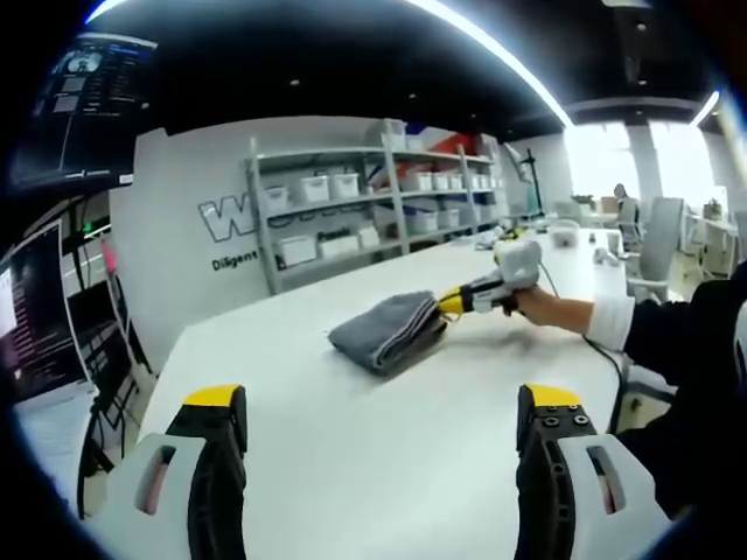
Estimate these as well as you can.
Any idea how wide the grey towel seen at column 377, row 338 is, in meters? 0.174 m
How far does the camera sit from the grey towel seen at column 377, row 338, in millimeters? 400 mm
